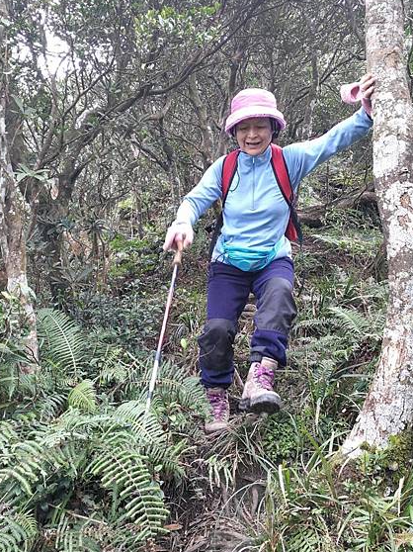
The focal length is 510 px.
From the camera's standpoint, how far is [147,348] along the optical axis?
4714mm

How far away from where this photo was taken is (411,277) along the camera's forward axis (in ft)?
8.93

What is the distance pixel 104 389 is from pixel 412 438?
2.26 meters

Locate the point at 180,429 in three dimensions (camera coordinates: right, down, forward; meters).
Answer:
(-0.18, 1.07, 3.52)

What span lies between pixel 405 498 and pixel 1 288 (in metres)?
3.51

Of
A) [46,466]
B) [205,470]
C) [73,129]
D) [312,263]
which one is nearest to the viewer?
[46,466]

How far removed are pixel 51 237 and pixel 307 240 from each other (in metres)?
3.45

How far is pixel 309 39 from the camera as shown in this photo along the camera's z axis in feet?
22.4

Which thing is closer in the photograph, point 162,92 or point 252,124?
point 252,124

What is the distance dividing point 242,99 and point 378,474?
266 centimetres

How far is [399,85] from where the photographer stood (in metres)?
3.00

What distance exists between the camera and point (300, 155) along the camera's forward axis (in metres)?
3.66

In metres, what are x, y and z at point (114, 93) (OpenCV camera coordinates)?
(-0.93, -1.83, 5.11)

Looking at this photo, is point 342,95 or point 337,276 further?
point 337,276

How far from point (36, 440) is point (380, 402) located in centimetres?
193

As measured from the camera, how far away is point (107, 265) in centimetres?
593

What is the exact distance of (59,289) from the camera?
5.09 metres

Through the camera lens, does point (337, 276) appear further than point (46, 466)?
Yes

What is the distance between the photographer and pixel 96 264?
575 cm

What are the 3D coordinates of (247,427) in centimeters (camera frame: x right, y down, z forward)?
(29, 106, 352)

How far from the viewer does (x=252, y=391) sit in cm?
327

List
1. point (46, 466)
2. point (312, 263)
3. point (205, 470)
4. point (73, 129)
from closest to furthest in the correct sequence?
1. point (46, 466)
2. point (205, 470)
3. point (73, 129)
4. point (312, 263)

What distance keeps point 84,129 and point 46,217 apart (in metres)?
0.96
